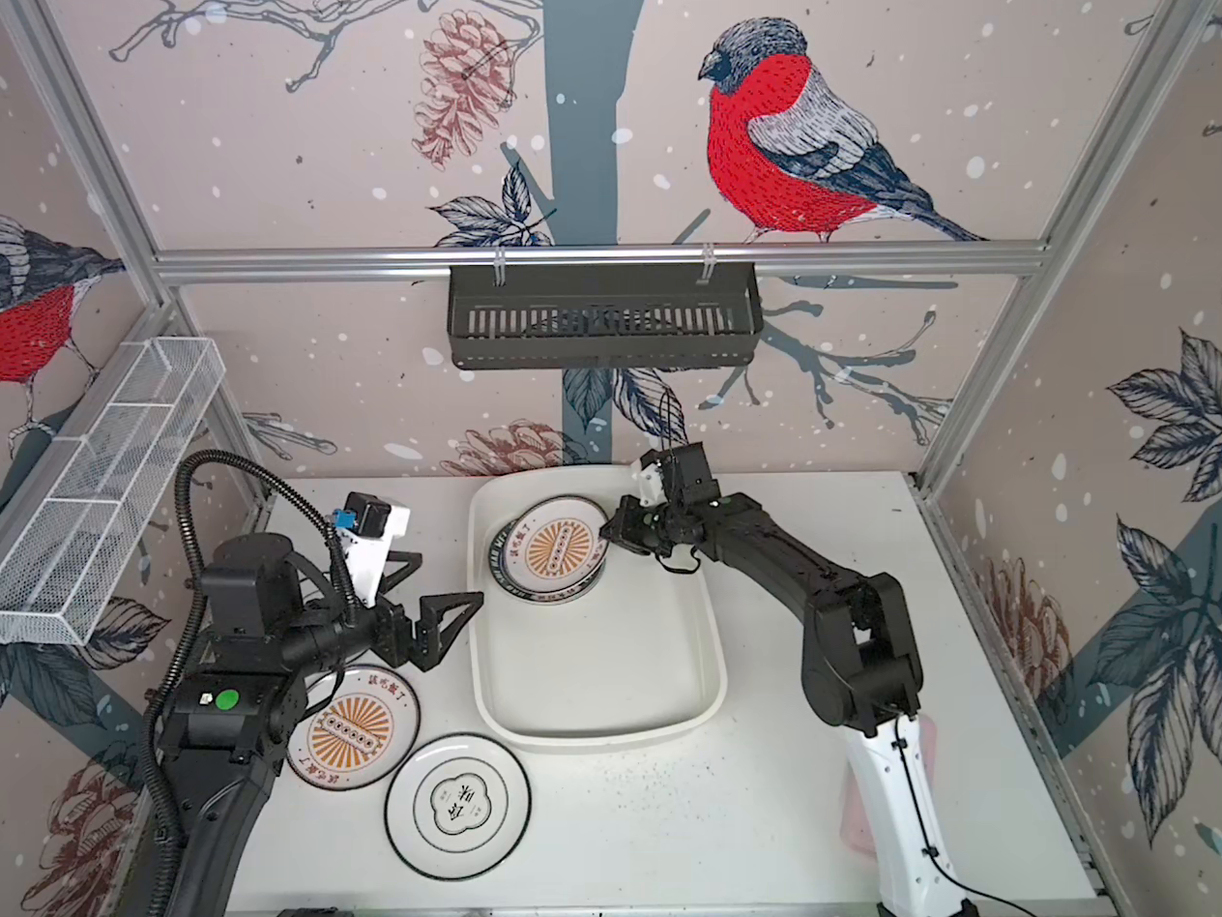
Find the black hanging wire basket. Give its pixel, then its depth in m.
(527, 321), 1.080 m
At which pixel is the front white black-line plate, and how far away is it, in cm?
(458, 806), 87.1 cm
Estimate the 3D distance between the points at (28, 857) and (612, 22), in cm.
110.4
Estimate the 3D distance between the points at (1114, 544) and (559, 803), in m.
0.732
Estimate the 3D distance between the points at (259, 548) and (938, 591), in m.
1.004
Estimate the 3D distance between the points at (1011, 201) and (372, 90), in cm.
80.8
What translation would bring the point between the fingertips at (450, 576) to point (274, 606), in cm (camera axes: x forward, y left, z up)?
-16.0, 10.9, -1.5
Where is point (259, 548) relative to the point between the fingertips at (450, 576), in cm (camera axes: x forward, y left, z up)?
-15.7, 12.2, 2.8
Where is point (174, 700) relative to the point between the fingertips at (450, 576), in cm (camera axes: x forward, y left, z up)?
-20.0, 16.3, -7.8
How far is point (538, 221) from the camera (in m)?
0.940
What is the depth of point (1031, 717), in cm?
100.2
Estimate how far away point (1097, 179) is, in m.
0.848
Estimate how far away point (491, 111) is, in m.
0.841
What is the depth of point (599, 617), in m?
1.055
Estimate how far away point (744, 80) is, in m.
0.816
